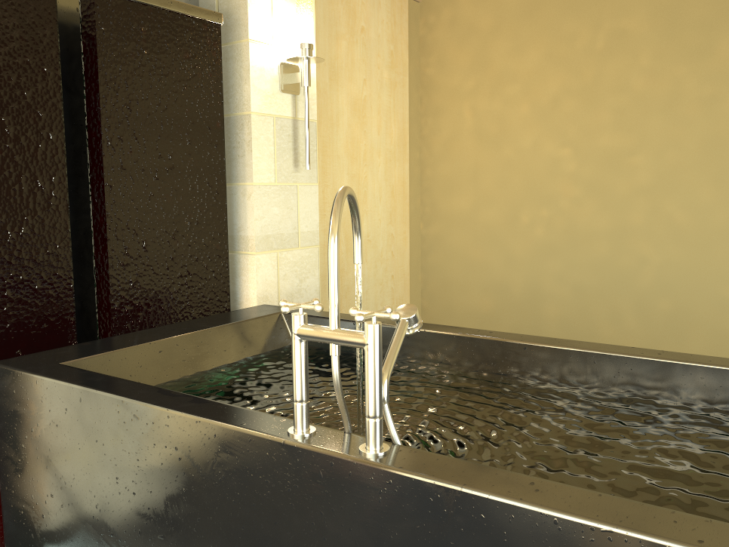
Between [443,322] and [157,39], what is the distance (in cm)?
298

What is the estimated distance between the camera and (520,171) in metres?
4.40

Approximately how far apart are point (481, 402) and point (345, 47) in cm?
281

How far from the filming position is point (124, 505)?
5.02ft

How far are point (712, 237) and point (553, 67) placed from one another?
141cm

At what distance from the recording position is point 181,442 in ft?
4.57

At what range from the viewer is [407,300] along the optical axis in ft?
15.6

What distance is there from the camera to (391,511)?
3.62 ft

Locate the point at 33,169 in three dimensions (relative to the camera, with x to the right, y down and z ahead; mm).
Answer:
(-1065, -335, 2156)

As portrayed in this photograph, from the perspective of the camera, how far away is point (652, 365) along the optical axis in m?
1.78

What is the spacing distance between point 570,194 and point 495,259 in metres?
0.67

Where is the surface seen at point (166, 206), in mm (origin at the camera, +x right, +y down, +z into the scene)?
(-768, -261, 2595)

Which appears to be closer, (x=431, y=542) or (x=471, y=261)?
(x=431, y=542)

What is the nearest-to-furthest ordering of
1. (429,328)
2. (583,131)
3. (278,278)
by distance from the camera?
1. (429,328)
2. (278,278)
3. (583,131)

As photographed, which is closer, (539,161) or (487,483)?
(487,483)

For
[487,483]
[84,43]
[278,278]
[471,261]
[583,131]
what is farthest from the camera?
[471,261]

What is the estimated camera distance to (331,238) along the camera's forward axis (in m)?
1.17

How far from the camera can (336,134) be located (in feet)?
13.0

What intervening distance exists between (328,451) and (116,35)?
6.09 ft

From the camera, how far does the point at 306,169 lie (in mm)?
3092

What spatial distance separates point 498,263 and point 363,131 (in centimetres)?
129

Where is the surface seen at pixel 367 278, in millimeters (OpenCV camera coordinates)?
(17, 34, 4320)

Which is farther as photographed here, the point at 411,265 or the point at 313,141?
the point at 411,265
